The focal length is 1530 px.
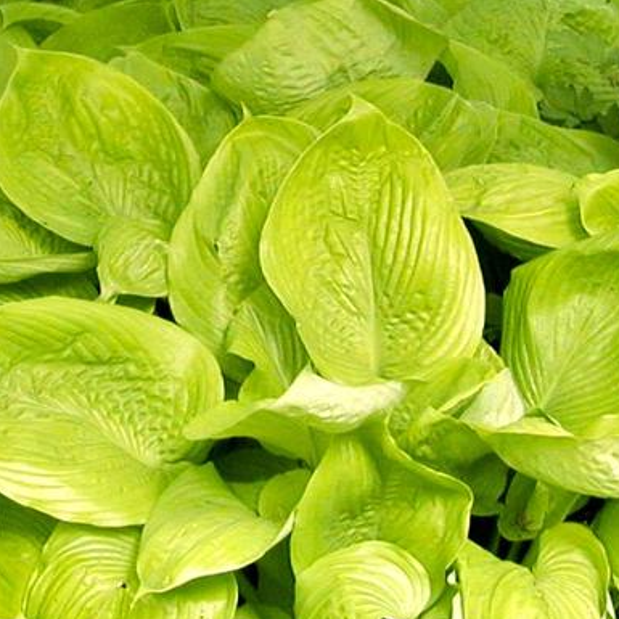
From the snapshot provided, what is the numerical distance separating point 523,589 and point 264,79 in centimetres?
92

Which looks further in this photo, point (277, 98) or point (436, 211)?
point (277, 98)

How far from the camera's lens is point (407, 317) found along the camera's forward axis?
6.66 ft

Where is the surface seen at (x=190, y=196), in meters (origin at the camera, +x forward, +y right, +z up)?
(2.24, -0.18, 0.17)

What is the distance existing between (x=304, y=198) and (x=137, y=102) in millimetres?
382

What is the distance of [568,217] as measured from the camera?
7.13ft

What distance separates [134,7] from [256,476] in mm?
1055

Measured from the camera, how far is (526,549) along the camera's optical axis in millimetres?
2172

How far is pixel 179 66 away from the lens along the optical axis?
2.60 metres

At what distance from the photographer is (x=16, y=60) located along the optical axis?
243 cm

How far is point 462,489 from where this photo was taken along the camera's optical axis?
6.33 feet

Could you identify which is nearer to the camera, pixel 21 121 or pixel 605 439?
pixel 605 439

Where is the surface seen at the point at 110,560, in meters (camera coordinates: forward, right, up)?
(1.92, -0.25, -0.31)

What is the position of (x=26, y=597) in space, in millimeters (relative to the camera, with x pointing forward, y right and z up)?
(1902, -352, -358)

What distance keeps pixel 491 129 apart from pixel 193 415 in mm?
655

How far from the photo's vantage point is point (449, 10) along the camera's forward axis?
2.74m

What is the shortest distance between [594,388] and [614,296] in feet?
0.42

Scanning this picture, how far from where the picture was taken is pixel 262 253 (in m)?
2.00

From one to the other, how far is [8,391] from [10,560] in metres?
0.22

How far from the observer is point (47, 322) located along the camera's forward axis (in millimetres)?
1988
